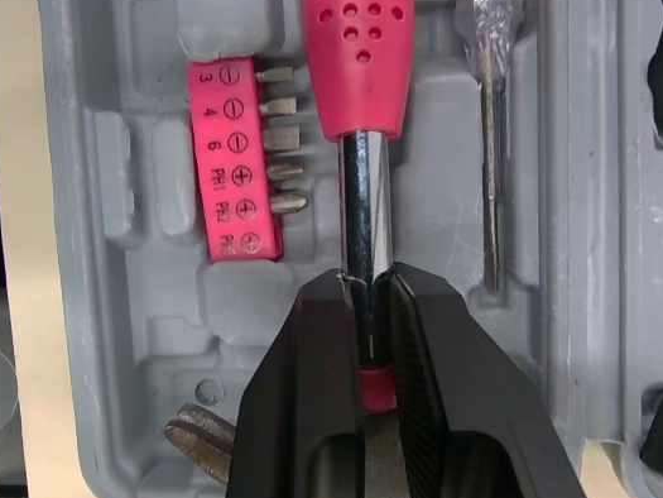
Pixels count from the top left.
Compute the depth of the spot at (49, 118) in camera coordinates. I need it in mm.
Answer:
113 mm
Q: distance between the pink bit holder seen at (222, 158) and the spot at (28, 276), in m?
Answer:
0.072 m
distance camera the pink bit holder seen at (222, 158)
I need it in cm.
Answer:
11.4 cm
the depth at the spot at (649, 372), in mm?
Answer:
111 mm
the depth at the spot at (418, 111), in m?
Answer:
0.111 m
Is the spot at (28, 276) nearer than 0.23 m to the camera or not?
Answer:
yes
